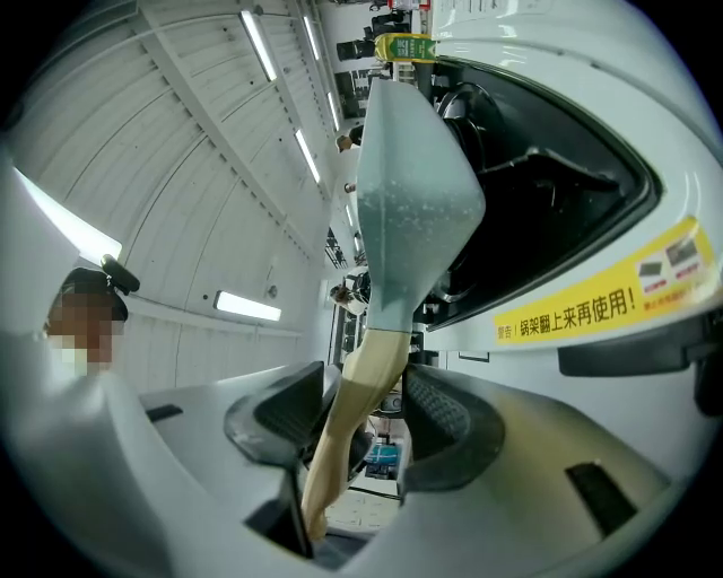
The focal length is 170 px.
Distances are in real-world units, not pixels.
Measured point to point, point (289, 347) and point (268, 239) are 2.28 meters apart.
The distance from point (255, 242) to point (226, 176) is 1.04 meters.
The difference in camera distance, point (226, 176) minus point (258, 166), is -0.49 meters.
